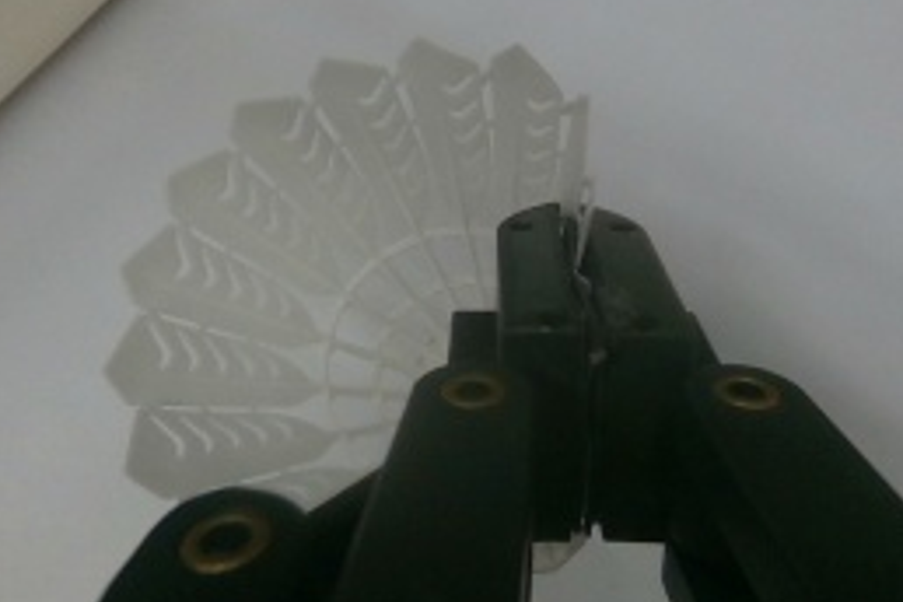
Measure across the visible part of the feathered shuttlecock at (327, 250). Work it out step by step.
Physical size ≈ 12.6 cm
Endpoints: (148, 484), (470, 65)
Size in the image = sqrt((470 - 148)^2 + (484 - 65)^2) = 528 px
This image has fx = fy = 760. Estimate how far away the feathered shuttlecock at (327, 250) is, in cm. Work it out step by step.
Depth = focal length * physical size / size in the image = 760 * 12.6 / 528 = 18.1 cm
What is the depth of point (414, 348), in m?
0.174
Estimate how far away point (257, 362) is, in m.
0.172
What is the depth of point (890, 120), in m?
0.201
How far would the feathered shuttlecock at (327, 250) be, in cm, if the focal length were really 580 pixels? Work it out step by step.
Depth = focal length * physical size / size in the image = 580 * 12.6 / 528 = 13.8 cm
